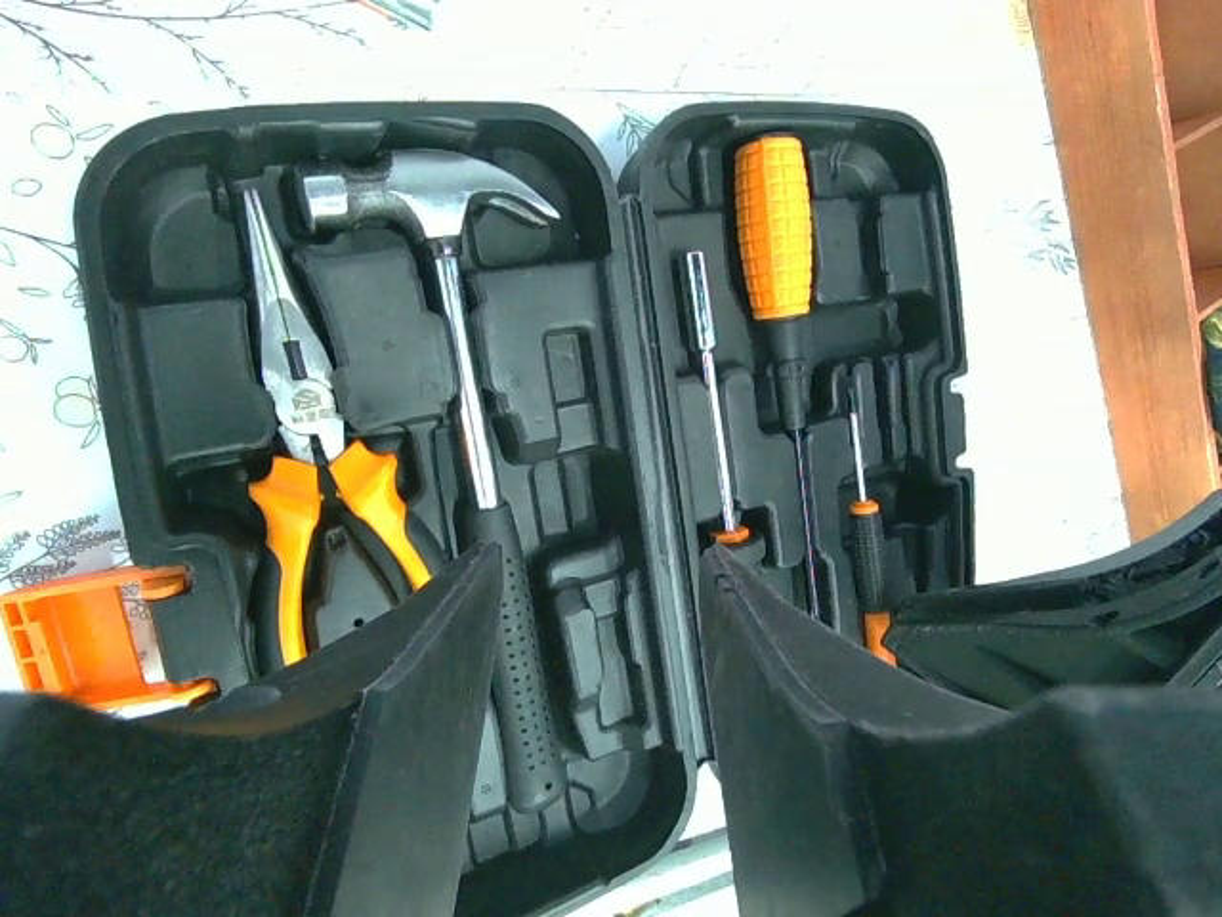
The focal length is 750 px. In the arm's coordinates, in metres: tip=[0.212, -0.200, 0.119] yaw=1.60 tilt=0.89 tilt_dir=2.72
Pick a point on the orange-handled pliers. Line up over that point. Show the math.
Orange-handled pliers: at (294, 367)
Going straight down, the gripper lands at: (463, 503)
Offset right in the image ≈ -0.047 m
Offset up in the image ≈ 0.040 m
Image right, in the arm's axes = (cos(yaw), sin(yaw)) = (cos(1.60), sin(1.60)) = (-0.029, 1.000)
Image up, in the arm's axes = (-sin(yaw), cos(yaw)) = (-1.000, -0.029)
Move = offset right * image right + offset up * image up = -0.047 * (-0.029, 1.000) + 0.040 * (-1.000, -0.029) = (-0.039, -0.048) m
Target = tip + move = (0.212, -0.200) + (-0.039, -0.048) = (0.173, -0.248) m
Distance to move = sqrt((-0.039)^2 + (-0.048)^2) = 0.062 m
Lined up before moving (within 0.02 m)? 0.062 >= 0.02, so no
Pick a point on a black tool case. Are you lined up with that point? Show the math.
Black tool case: at (579, 323)
Going straight down, the gripper lands at: (463, 503)
Offset right in the image ≈ 0.035 m
Offset up in the image ≈ 0.055 m
Image right, in the arm's axes = (cos(yaw), sin(yaw)) = (cos(1.60), sin(1.60)) = (-0.029, 1.000)
Image up, in the arm's axes = (-sin(yaw), cos(yaw)) = (-1.000, -0.029)
Move = offset right * image right + offset up * image up = 0.035 * (-0.029, 1.000) + 0.055 * (-1.000, -0.029) = (-0.056, 0.033) m
Target = tip + move = (0.212, -0.200) + (-0.056, 0.033) = (0.156, -0.167) m
Distance to move = sqrt((-0.056)^2 + 0.033^2) = 0.065 m
Lined up (within 0.02 m)? 0.065 >= 0.02, so no
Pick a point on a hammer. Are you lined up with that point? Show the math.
Hammer: at (422, 191)
Going straight down, the gripper lands at: (463, 503)
Offset right in the image ≈ -0.012 m
Offset up in the image ≈ 0.089 m
Image right, in the arm's axes = (cos(yaw), sin(yaw)) = (cos(1.60), sin(1.60)) = (-0.029, 1.000)
Image up, in the arm's axes = (-sin(yaw), cos(yaw)) = (-1.000, -0.029)
Move = offset right * image right + offset up * image up = -0.012 * (-0.029, 1.000) + 0.089 * (-1.000, -0.029) = (-0.089, -0.015) m
Target = tip + move = (0.212, -0.200) + (-0.089, -0.015) = (0.123, -0.215) m
Distance to move = sqrt((-0.089)^2 + (-0.015)^2) = 0.090 m
Lined up (within 0.02 m)? 0.090 >= 0.02, so no
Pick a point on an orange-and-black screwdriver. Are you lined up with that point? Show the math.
Orange-and-black screwdriver: at (867, 545)
Going straight down, the gripper lands at: (463, 503)
Offset right in the image ≈ 0.161 m
Offset up in the image ≈ -0.027 m
Image right, in the arm's axes = (cos(yaw), sin(yaw)) = (cos(1.60), sin(1.60)) = (-0.029, 1.000)
Image up, in the arm's axes = (-sin(yaw), cos(yaw)) = (-1.000, -0.029)
Move = offset right * image right + offset up * image up = 0.161 * (-0.029, 1.000) + (-0.027) * (-1.000, -0.029) = (0.022, 0.162) m
Target = tip + move = (0.212, -0.200) + (0.022, 0.162) = (0.234, -0.038) m
Distance to move = sqrt(0.022^2 + 0.162^2) = 0.163 m
Lined up (within 0.02 m)? 0.163 >= 0.02, so no
